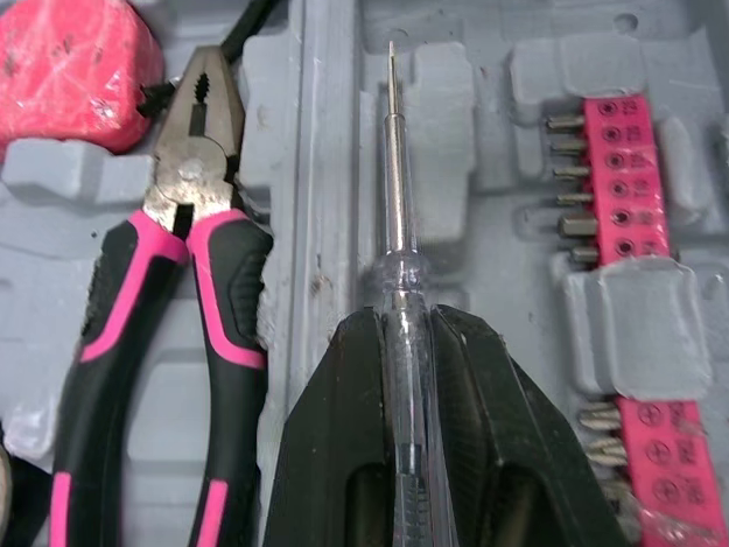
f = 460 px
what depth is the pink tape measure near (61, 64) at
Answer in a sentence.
Relative to the camera, the pink tape measure near (61, 64) sits at a depth of 13 centimetres.
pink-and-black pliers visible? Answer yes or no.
yes
